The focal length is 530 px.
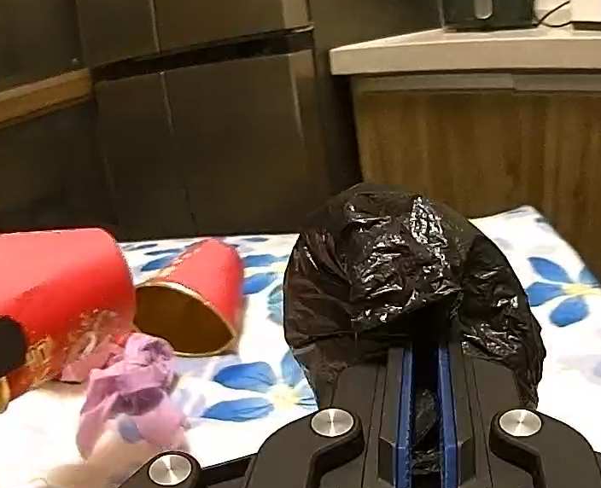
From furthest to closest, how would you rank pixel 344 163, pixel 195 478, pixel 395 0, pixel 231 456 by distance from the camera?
pixel 395 0 > pixel 344 163 > pixel 231 456 > pixel 195 478

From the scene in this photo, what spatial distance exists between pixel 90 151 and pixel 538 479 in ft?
4.96

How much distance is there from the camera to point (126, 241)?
1437 millimetres

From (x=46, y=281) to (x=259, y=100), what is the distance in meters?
0.79

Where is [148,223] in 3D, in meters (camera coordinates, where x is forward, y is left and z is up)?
(1.325, 0.400, 0.045)

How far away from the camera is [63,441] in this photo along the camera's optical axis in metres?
0.29

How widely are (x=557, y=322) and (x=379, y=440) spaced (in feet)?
1.00

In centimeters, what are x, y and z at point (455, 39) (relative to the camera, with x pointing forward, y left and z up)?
(83.5, -26.3, 36.1)

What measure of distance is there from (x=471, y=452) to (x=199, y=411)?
256 millimetres

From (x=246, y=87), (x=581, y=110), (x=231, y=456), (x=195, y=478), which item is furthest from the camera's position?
(x=246, y=87)

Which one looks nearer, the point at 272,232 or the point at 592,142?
the point at 592,142

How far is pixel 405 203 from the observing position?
0.402 feet

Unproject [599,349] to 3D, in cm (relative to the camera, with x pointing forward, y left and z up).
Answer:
(29.5, -19.1, -7.4)

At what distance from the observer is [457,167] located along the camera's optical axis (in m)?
0.90

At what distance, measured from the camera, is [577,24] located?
89.5 centimetres

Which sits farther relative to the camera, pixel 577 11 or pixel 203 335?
pixel 577 11

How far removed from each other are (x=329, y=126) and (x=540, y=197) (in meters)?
0.41

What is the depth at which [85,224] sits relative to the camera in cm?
144.0

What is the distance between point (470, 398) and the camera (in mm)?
83

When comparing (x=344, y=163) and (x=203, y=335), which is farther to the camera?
(x=344, y=163)

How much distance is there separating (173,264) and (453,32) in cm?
90.3

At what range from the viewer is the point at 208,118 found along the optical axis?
1028 millimetres

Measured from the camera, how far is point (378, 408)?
0.280 feet
